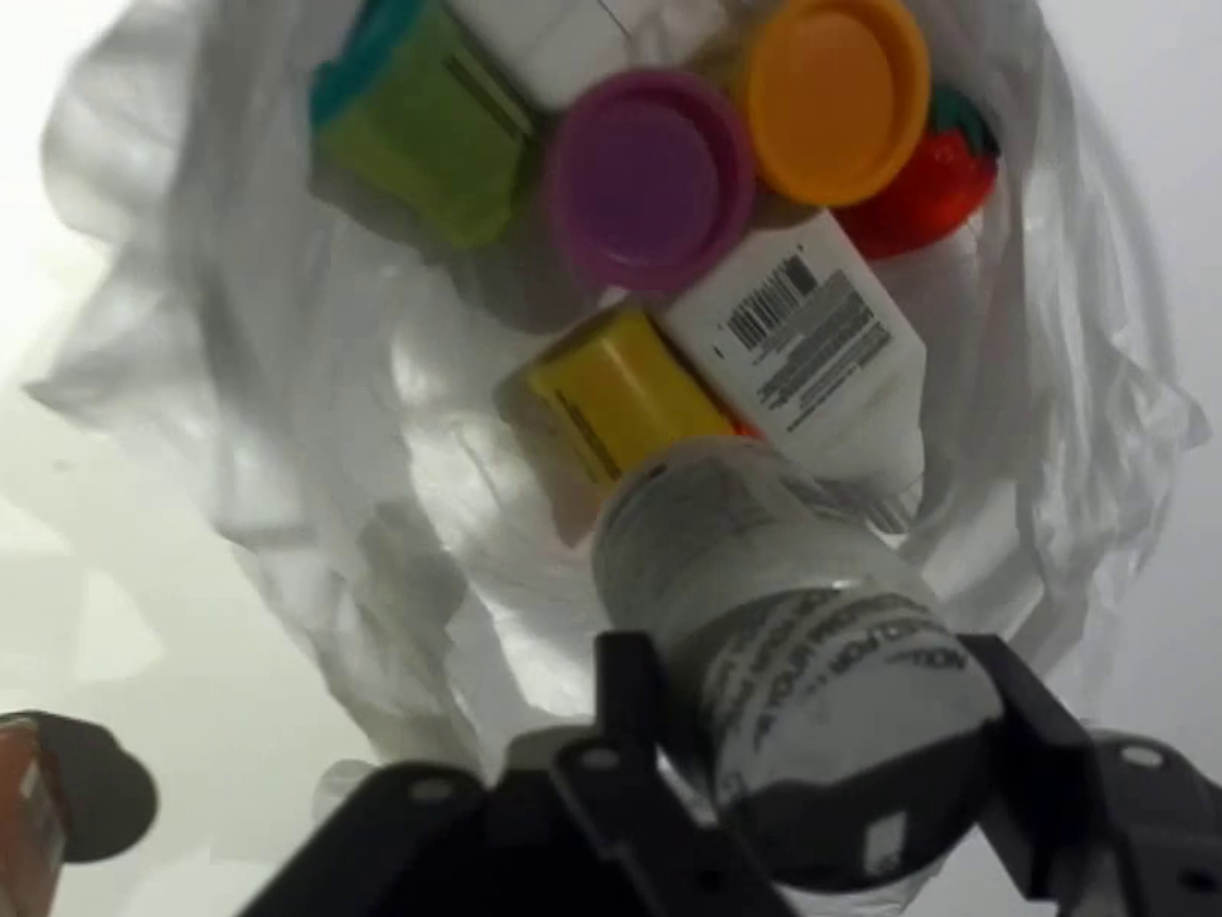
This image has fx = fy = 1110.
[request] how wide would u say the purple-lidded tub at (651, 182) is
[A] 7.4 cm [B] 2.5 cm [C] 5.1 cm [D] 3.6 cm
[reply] C
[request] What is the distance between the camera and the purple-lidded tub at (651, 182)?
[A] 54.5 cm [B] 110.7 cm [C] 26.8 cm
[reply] C
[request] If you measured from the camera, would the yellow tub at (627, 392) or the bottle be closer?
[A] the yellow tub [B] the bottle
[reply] B
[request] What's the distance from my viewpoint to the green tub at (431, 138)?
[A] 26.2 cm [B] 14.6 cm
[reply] A
